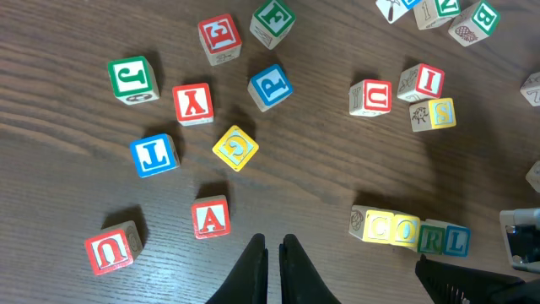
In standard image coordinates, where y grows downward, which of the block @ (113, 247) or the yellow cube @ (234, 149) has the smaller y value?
The yellow cube
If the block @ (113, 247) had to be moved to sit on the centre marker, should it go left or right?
Right
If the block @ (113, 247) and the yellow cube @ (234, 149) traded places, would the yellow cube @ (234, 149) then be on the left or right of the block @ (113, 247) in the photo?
Left
